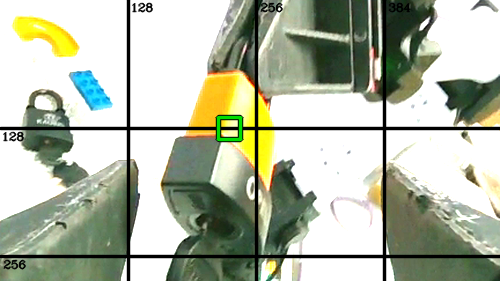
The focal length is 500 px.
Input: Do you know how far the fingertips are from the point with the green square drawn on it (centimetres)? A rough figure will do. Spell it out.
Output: Two centimetres.
